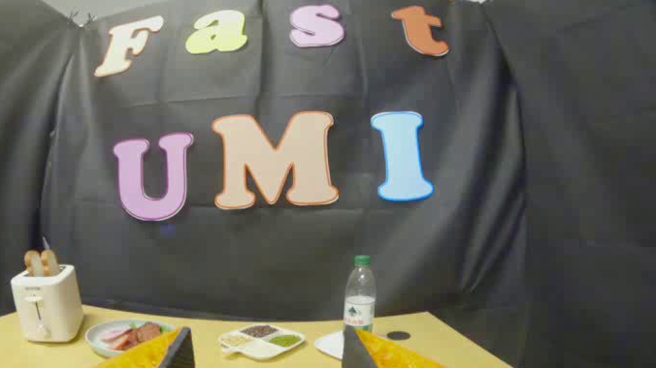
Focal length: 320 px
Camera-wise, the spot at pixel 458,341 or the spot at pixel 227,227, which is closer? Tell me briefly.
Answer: The spot at pixel 458,341, it seems.
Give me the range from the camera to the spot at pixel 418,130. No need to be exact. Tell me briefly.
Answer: Estimated at 37 inches.
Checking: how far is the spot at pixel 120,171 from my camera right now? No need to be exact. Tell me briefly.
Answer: Approximately 35 inches.
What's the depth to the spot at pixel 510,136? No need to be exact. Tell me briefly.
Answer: Maybe 36 inches.
